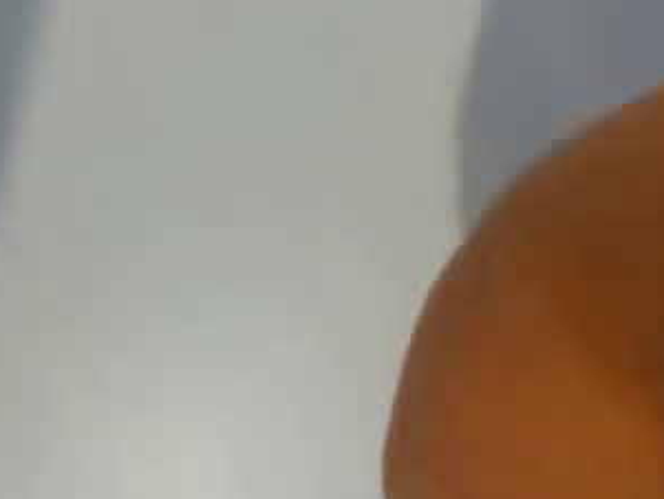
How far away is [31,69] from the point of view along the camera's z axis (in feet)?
0.603

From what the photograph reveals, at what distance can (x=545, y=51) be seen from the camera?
0.612 feet

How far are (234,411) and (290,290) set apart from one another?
0.024 metres

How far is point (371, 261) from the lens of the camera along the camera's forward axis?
195 mm

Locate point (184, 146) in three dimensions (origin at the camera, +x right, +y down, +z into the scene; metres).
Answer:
(-0.025, -0.017, 0.189)

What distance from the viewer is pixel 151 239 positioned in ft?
0.628

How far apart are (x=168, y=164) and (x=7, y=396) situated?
0.162 ft

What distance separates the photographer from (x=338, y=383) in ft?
0.659

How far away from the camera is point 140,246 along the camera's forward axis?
19.2cm

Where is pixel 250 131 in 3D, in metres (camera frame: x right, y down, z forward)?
(-0.014, -0.020, 0.189)

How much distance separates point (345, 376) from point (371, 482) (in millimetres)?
21

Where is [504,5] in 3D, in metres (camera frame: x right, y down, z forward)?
(0.028, -0.040, 0.184)

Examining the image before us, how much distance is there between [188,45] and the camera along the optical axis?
0.185m

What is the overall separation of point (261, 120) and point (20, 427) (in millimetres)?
68

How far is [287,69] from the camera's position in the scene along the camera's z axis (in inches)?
7.34

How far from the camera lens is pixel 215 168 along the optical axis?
19.0 centimetres

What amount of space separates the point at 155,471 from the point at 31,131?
0.063 meters

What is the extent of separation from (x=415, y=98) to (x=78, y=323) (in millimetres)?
69
